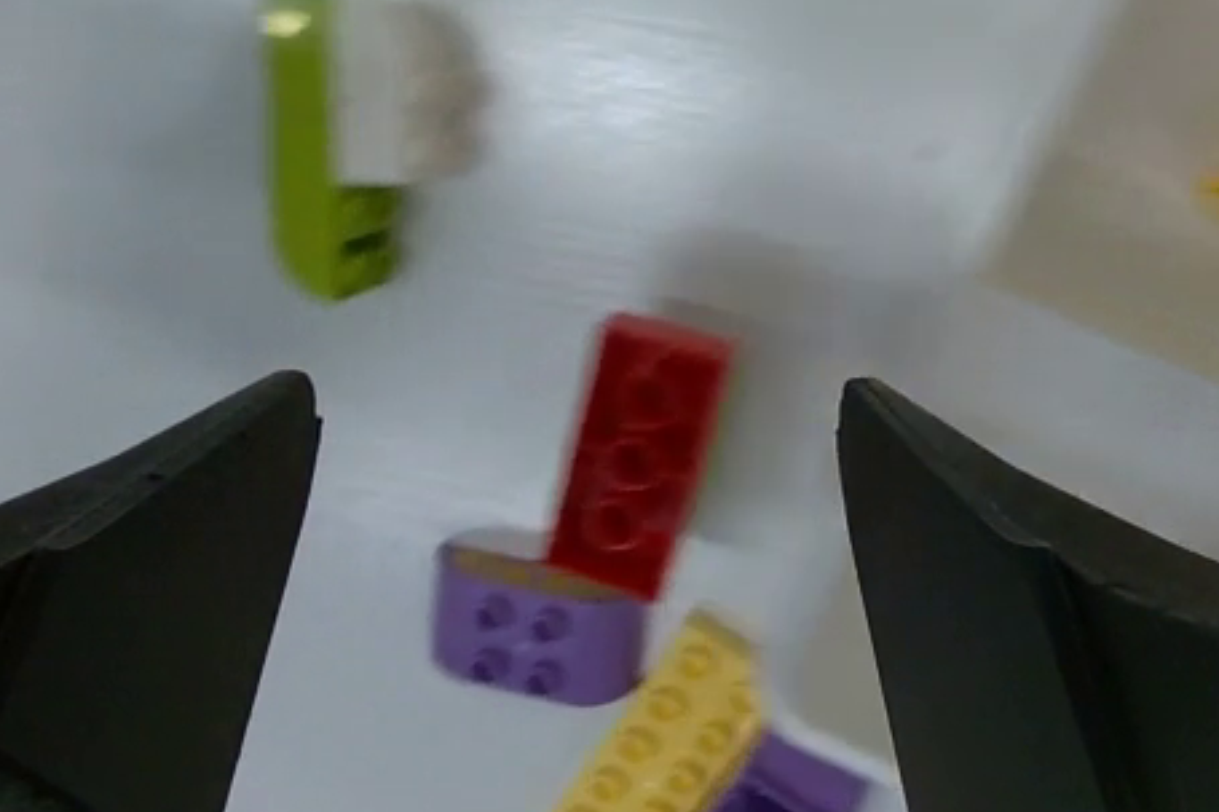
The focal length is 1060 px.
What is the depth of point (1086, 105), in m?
0.252
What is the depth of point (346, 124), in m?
0.263
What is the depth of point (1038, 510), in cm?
9.4
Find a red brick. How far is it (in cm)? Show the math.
Location: (644, 448)
Opposite edges: (607, 586), (672, 323)
Size in pixels = √((672 − 607)² + (586 − 323)²) = 271 px
True size ≈ 6.6 cm
Distance from the camera = focal length × true size ÷ size in pixels = 1060 × 6.6 ÷ 271 = 25.8 cm
